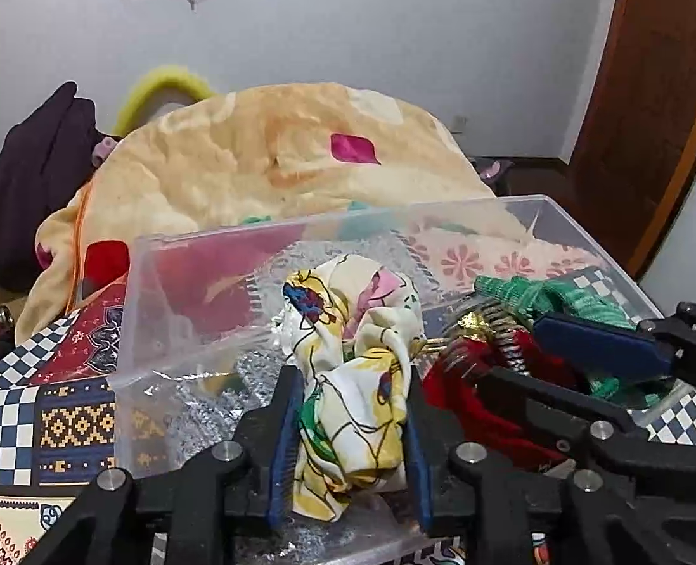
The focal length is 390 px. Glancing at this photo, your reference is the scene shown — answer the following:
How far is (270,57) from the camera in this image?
1.25 m

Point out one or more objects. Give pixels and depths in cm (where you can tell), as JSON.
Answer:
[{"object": "clear plastic bin", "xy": [198, 315]}, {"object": "floral cloth", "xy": [357, 378], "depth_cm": 10.6}]

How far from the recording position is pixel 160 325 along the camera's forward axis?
6.83 inches

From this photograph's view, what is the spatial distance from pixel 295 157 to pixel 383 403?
1.898 ft

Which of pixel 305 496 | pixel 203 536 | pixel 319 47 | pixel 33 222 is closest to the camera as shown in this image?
pixel 203 536

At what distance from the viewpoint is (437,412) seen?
9.8 cm

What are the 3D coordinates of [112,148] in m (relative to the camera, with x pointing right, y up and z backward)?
(-0.479, 0.271, -0.654)

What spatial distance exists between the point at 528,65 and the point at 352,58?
3.164ft

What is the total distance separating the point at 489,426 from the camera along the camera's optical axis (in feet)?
0.44

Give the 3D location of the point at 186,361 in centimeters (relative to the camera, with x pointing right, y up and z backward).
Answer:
(-5.9, -2.9, -13.1)

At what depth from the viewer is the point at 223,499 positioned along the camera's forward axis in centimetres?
6.7

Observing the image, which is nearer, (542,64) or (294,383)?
(294,383)

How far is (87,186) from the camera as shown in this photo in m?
0.55

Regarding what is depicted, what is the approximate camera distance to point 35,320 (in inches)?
14.78

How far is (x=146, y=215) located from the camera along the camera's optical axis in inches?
20.36

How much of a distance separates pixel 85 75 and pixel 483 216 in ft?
4.77

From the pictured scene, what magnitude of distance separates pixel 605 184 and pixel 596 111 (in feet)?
1.42

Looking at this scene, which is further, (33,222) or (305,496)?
(33,222)
